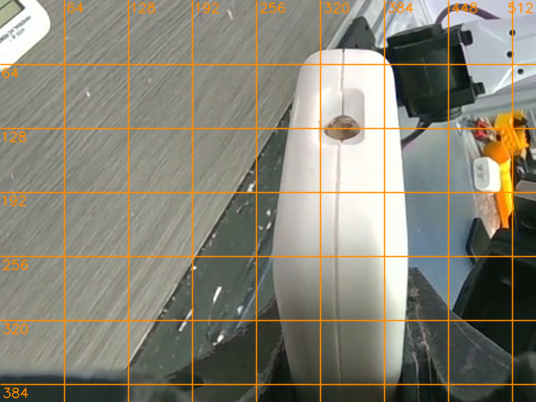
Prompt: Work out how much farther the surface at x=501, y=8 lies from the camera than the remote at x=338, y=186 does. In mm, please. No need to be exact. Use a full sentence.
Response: Relative to the remote at x=338, y=186, the surface at x=501, y=8 is further back by 688 millimeters.

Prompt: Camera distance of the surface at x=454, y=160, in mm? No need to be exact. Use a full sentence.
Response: The camera is separated from the surface at x=454, y=160 by 836 millimeters.

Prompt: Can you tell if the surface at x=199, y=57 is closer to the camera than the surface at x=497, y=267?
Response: no

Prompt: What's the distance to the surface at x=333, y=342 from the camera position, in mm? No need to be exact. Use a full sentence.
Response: Along the camera's viewing axis, the surface at x=333, y=342 is 69 millimeters out.

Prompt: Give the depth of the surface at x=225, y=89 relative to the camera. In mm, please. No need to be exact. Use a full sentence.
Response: The surface at x=225, y=89 appears at a camera distance of 455 millimeters.

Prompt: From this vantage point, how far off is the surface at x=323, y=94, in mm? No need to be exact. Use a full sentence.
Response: The photo places the surface at x=323, y=94 at a depth of 82 millimeters.

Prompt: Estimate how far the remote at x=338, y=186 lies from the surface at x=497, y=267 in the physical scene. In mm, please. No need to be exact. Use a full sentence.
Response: The surface at x=497, y=267 and the remote at x=338, y=186 are 106 millimeters apart.

